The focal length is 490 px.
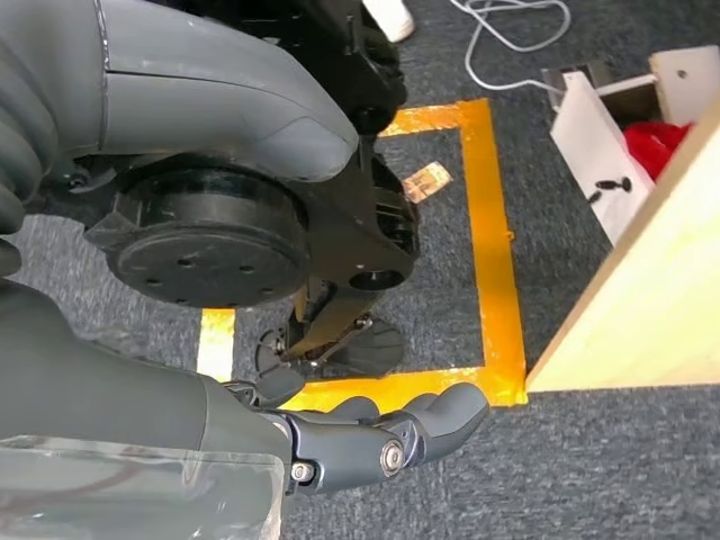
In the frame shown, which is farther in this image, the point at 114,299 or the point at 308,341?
the point at 114,299

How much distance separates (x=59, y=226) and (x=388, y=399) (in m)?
0.778

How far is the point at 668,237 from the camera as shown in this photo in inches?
11.82

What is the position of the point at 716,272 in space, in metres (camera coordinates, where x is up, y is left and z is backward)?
(-0.002, -0.255, -0.348)

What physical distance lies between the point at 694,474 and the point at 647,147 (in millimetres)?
473

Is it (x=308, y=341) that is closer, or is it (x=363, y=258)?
(x=363, y=258)

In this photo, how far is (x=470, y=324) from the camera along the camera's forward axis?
0.807 m

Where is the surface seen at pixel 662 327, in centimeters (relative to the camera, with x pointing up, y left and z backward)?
(-5.6, -29.1, -46.8)

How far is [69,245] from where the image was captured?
0.983 meters

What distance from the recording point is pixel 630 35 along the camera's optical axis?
1.029 meters

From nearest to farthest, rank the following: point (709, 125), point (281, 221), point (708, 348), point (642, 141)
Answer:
point (709, 125)
point (281, 221)
point (708, 348)
point (642, 141)

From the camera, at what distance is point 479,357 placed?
78.3cm

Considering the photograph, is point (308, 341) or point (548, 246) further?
point (548, 246)

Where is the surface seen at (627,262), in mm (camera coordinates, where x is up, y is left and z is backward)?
(5, -184, -335)

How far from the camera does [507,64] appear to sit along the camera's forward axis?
40.95 inches

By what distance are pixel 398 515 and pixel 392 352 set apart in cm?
24.1

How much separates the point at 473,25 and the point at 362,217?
0.949 meters

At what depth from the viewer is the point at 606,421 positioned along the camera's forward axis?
71.6 cm

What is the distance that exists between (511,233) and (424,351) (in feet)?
0.878

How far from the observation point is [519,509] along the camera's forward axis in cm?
68.3

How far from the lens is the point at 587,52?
3.365 feet

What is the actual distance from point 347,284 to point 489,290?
0.451m

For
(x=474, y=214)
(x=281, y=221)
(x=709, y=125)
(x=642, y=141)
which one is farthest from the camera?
(x=474, y=214)
